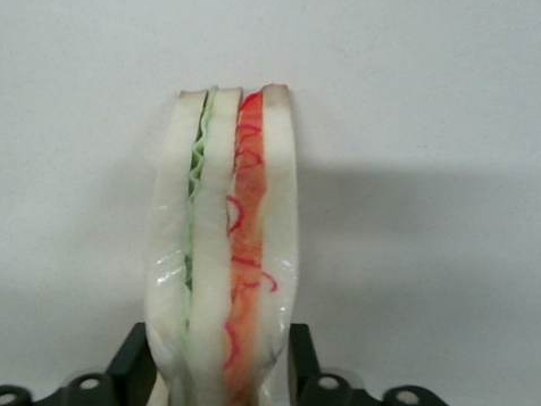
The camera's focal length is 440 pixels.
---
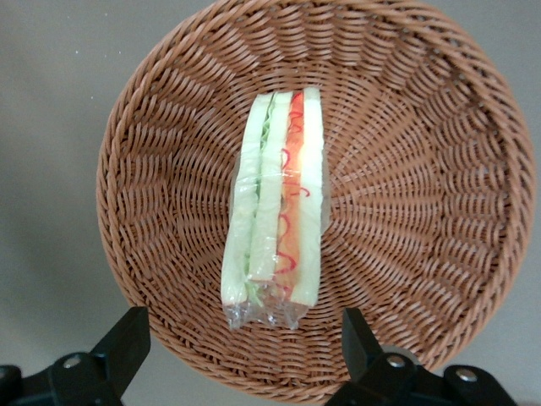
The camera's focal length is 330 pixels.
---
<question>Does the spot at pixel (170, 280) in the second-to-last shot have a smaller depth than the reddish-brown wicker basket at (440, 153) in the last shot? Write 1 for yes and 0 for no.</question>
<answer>1</answer>
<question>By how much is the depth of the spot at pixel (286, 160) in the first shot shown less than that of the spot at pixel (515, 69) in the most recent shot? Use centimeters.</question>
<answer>9.3 cm</answer>
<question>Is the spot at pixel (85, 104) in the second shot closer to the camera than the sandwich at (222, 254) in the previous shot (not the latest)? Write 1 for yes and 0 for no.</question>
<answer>0</answer>
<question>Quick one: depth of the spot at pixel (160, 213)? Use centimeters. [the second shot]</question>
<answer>About 26.8 cm</answer>
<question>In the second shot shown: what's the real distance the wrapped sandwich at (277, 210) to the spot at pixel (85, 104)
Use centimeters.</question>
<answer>About 20.8 cm</answer>
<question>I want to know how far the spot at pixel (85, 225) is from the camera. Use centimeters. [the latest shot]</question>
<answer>About 29.5 cm</answer>
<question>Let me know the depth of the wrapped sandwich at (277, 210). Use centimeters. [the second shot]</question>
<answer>About 17.3 cm</answer>
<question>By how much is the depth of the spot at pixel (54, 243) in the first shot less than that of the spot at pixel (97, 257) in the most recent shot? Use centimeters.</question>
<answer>9.7 cm</answer>
